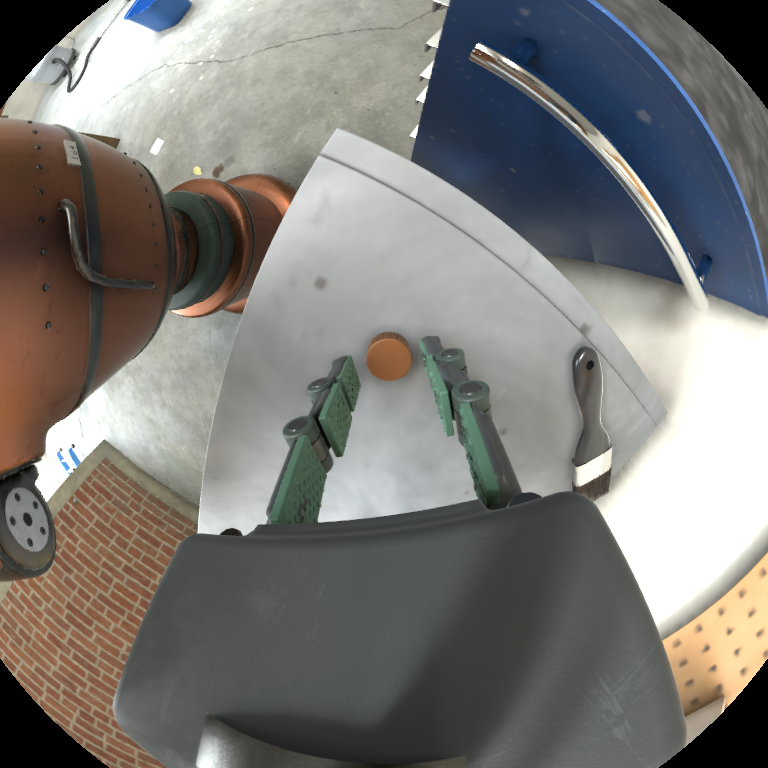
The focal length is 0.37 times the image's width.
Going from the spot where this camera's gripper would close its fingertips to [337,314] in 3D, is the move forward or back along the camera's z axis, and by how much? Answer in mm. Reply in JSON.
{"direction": "forward", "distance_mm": 24}

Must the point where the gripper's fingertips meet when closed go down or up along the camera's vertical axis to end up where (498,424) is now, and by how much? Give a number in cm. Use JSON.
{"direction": "down", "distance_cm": 4.0}

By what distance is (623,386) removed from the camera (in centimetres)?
21.3

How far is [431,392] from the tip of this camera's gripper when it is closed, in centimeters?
6.2

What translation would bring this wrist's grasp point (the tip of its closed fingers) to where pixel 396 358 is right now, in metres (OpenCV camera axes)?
(0.006, -0.013, 0.021)

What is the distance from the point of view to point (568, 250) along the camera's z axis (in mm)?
515

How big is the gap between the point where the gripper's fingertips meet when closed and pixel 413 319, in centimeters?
5.1

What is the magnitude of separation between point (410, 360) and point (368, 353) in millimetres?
29

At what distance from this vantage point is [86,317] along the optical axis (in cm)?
16.4

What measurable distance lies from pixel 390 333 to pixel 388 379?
0.032 m

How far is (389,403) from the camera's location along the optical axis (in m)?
0.227

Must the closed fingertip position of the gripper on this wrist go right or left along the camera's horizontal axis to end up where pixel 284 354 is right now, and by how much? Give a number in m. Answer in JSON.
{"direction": "left", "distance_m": 0.079}

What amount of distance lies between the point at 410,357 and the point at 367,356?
0.095 ft

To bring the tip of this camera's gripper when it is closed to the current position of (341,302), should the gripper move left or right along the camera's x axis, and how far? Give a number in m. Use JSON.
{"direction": "left", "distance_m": 0.032}

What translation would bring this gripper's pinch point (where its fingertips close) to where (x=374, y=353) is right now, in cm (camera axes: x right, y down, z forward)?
(-0.9, -1.6, 2.0)

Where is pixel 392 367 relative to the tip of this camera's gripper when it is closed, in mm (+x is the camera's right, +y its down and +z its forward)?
(3, -7, 25)

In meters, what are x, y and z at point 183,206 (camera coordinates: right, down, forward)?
(-0.437, -0.387, 0.425)

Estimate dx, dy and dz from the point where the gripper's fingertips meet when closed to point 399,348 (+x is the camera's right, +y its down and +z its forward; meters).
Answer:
(0.008, -0.019, 0.018)

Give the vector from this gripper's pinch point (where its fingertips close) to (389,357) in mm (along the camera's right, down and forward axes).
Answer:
(1, -14, 21)

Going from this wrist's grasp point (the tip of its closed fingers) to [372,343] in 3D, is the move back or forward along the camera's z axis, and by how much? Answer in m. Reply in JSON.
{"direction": "forward", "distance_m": 0.019}
